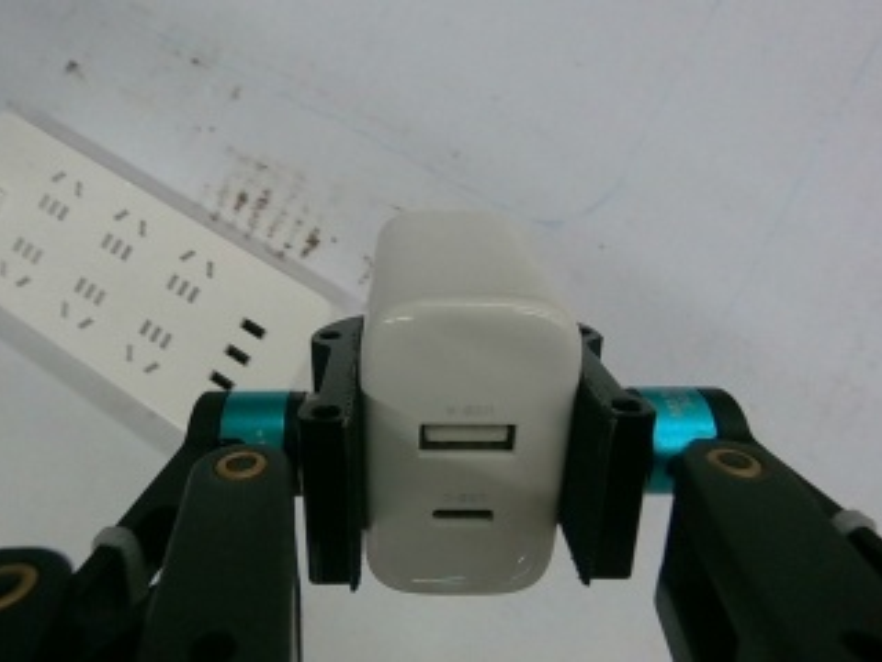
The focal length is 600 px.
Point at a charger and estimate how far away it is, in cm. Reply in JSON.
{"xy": [472, 351], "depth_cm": 8.3}
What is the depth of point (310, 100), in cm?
31.4
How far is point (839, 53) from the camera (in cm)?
27.5
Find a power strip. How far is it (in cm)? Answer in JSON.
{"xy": [64, 238], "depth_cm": 29.5}
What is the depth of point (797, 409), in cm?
25.8
